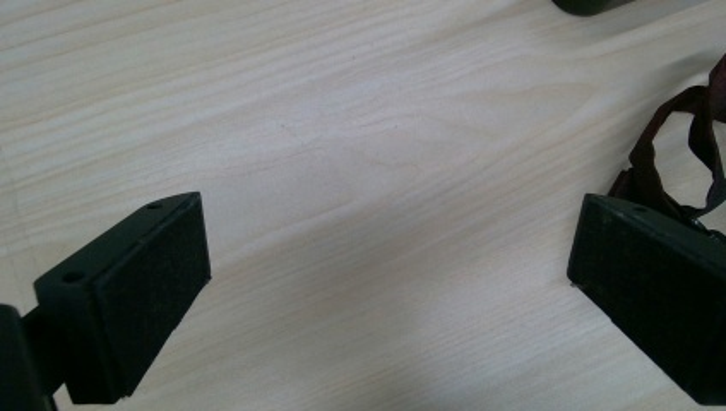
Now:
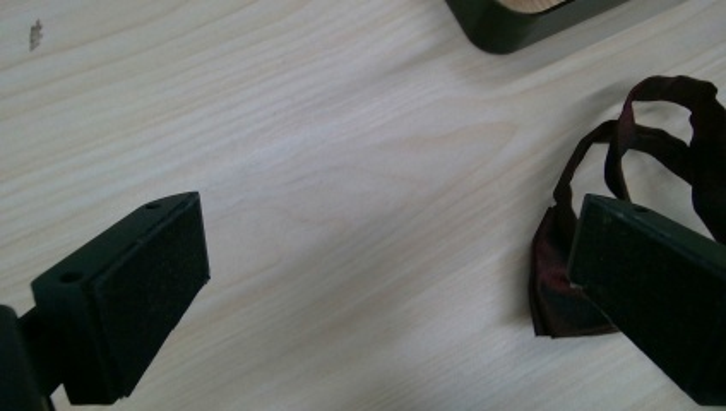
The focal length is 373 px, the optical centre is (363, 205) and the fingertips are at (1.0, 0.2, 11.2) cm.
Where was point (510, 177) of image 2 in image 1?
[585, 138]
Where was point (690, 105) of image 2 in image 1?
out of view
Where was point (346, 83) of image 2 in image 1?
[426, 33]
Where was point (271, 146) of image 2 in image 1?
[348, 89]
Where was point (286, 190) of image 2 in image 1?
[361, 133]
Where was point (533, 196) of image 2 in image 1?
[607, 158]
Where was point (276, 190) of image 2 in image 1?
[351, 132]
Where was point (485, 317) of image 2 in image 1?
[550, 273]
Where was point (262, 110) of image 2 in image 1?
[341, 53]
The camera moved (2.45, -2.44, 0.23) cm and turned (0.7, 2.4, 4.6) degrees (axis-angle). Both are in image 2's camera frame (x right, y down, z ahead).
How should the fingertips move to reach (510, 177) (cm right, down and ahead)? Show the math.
In image 1: (585, 138)
Lens distortion: small
With the camera's turn undone = (585, 138) rotated by (-0.7, -2.4, -4.6) degrees = (558, 128)
Disparity in y = 128 - 177 = -49 px
Pixels from centre = 128 - 205 = -77 px
Depth = (focal length · move down - pixels from centre · move ahead) / disparity = (373 · (-2.44) - (-77) · 0.23) / (-49) = (-910.12 - (-17.71)) / (-49) = -892.41 / (-49) = 18.2 cm
Right of the camera = (x - centre x) · depth / focal length = (510 - 363) · 18.2 / 373 = 7.2 cm
Down from the camera = (y - centre y) · depth / focal length = (177 - 205) · 18.2 / 373 = -1.4 cm
Offset = (right, down, depth) - fingertips = (7.2, -1.4, 18.2) - (1.0, 0.2, 11.2) = (6.2, -1.6, 7.0) cm
Is that point where the fingertips would close? no
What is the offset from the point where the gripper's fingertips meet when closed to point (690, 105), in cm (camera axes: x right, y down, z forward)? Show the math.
In image 1: out of view, so can't triangulate
Estimated depth ≈ 18.0 cm
Right of the camera ≈ 16.0 cm
Down from the camera ≈ -4.9 cm
Offset = (right, down, depth) - fingertips = (16.0, -4.9, 18.0) - (1.0, 0.2, 11.2) = (15.0, -5.1, 6.8) cm
Is that point where the fingertips would close? no
